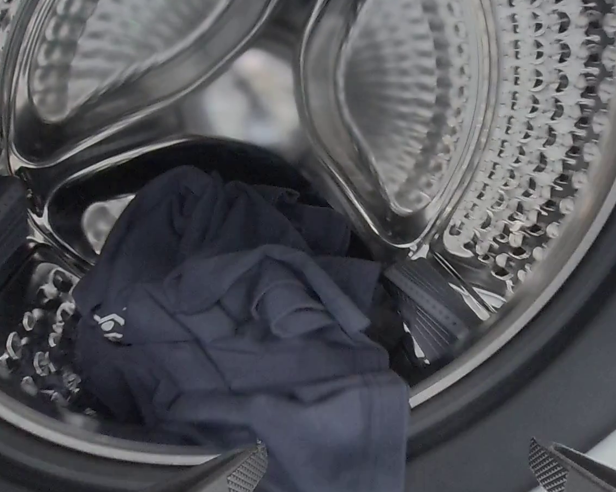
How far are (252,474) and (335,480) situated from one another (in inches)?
1.57

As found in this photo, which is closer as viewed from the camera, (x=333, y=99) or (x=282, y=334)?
(x=282, y=334)

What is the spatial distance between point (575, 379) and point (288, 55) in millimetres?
283

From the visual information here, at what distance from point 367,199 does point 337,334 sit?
19.4 centimetres

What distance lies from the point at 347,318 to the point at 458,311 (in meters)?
0.14

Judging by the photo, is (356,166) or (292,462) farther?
(356,166)

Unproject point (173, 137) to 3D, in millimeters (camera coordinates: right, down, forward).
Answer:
(-115, -92, 236)

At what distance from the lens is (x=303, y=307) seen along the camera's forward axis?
15.1cm

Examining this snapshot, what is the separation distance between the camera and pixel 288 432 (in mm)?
116

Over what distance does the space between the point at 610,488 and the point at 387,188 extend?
314mm

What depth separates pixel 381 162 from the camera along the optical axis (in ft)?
0.98

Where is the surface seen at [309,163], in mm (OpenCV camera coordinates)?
(0, -77, 270)

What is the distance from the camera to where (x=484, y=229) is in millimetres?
259

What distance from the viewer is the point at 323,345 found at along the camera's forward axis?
0.14 meters

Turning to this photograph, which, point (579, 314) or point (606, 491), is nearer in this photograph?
point (606, 491)

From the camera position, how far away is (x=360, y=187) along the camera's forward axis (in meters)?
0.30

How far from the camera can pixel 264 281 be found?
0.16 m

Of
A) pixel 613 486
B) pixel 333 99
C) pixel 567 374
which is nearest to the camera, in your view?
pixel 613 486

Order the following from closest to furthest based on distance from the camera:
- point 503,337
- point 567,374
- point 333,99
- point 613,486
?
point 613,486 < point 567,374 < point 503,337 < point 333,99

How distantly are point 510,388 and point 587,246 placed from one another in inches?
3.20

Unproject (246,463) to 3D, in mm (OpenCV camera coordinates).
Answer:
(-27, 75, 85)

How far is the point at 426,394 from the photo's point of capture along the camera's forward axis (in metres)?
0.13

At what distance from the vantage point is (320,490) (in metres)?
0.10
